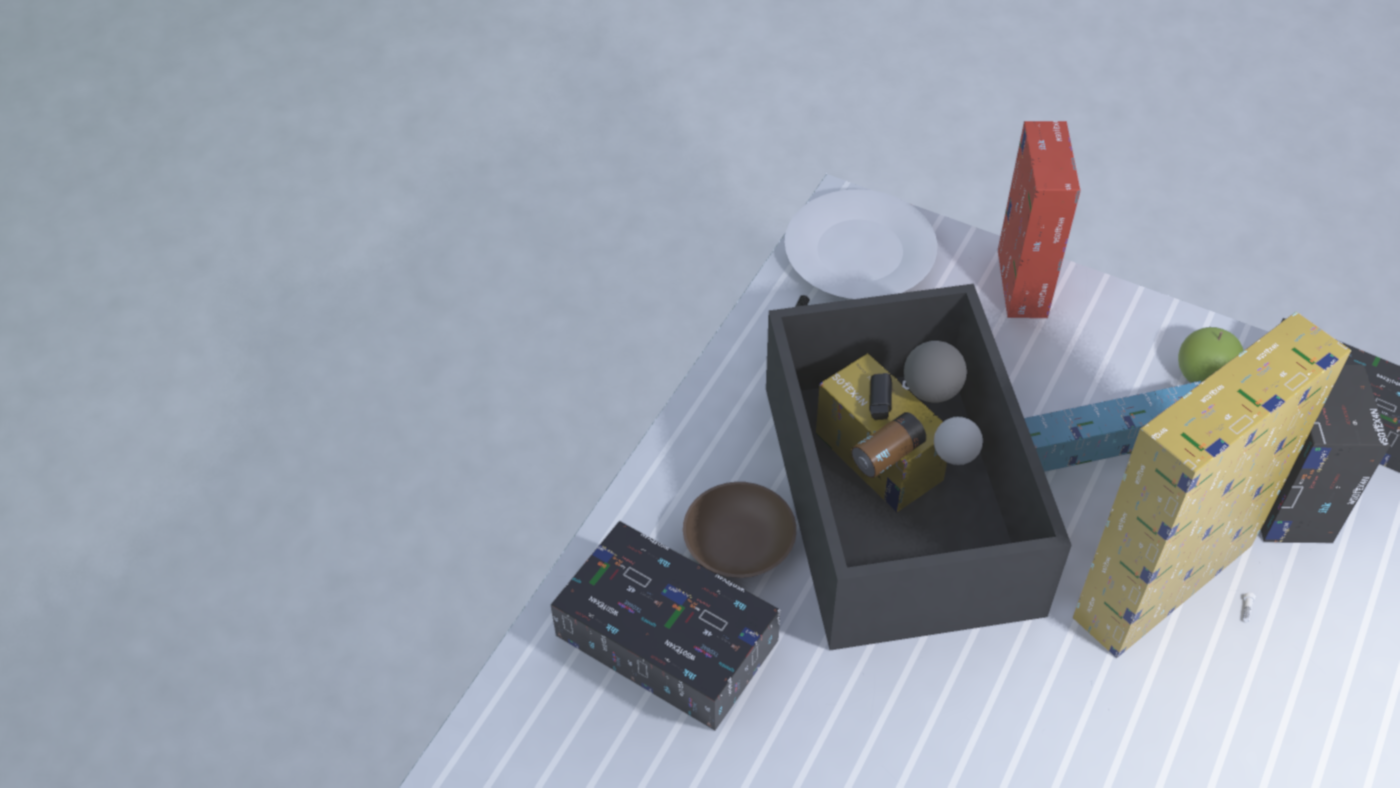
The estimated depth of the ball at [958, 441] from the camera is 4.4 ft.
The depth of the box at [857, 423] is 4.6 ft.
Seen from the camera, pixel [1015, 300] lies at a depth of 5.1 ft.
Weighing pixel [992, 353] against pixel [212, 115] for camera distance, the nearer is pixel [992, 353].
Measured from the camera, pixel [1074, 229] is 8.3 ft away.
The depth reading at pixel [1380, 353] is 7.8 ft.
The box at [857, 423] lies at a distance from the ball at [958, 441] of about 0.3 ft.
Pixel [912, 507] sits 4.7 ft from the camera.
